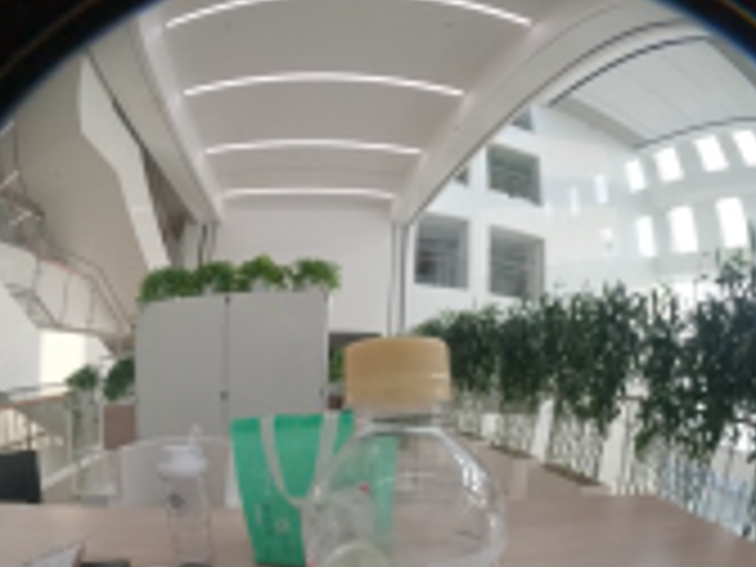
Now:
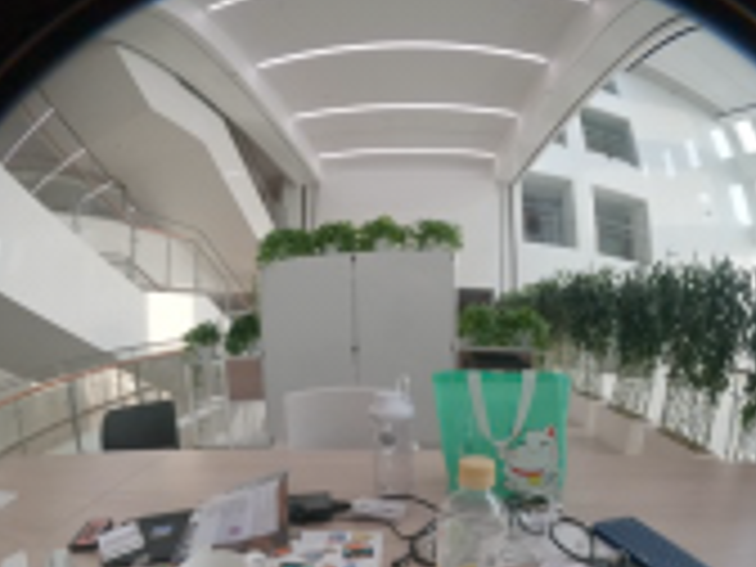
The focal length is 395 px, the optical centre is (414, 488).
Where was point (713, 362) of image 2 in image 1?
[601, 392]
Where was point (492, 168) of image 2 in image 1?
[390, 209]
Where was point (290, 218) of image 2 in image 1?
[187, 258]
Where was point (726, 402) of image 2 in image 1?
[617, 431]
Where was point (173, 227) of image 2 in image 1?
[76, 262]
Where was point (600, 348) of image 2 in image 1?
[483, 387]
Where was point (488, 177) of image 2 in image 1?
[385, 218]
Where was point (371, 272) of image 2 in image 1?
[243, 313]
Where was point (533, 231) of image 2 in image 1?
[425, 273]
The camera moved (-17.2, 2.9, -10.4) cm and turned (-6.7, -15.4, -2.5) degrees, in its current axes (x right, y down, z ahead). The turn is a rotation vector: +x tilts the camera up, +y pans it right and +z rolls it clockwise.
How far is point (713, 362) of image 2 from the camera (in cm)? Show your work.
In image 1: (601, 392)
Lens distortion: too large to triangulate
Depth by eye ≈ 210.9 cm
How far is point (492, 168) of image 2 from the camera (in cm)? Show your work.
In image 1: (390, 209)
Lens distortion: too large to triangulate
Depth by eye ≈ 617.9 cm
